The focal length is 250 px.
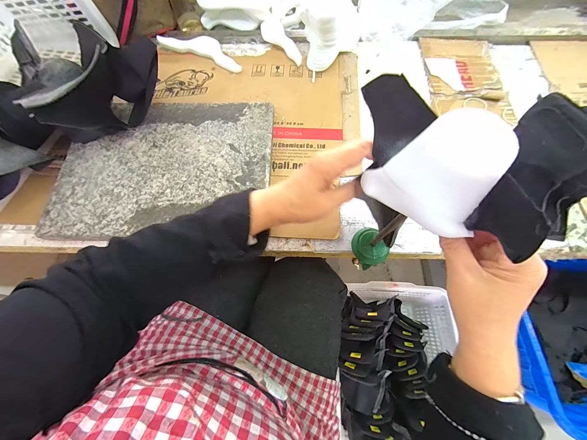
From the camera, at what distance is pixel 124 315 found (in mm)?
248

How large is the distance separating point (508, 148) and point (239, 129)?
442 mm

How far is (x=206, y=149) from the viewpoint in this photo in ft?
1.598

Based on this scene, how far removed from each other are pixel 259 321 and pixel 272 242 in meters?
0.167

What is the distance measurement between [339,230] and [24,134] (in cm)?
58.9

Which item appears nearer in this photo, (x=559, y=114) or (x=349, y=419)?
(x=559, y=114)

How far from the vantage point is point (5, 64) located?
63.0 centimetres

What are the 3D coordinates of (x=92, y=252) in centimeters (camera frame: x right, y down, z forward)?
(-21.3, 3.5, 26.5)

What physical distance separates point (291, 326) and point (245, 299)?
0.116m

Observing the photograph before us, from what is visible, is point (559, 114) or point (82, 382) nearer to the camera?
point (82, 382)

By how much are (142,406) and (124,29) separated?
786 millimetres

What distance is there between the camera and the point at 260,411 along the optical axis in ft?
0.835

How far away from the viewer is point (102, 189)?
0.459 meters

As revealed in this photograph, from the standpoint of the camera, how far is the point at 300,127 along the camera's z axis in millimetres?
533

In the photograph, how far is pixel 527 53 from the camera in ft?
1.989

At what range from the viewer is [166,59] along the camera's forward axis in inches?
24.74

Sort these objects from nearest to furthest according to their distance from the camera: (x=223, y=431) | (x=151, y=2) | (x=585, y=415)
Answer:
(x=223, y=431) → (x=151, y=2) → (x=585, y=415)

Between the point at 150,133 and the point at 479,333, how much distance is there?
23.66 inches

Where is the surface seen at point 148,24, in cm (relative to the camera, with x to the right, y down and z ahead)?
(-36.5, -49.2, 63.1)

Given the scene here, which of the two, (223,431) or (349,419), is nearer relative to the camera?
(223,431)

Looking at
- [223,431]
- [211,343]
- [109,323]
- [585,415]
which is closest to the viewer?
[223,431]

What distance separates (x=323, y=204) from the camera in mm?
261

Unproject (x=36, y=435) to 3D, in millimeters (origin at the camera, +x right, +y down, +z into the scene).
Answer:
(-169, 143, 166)
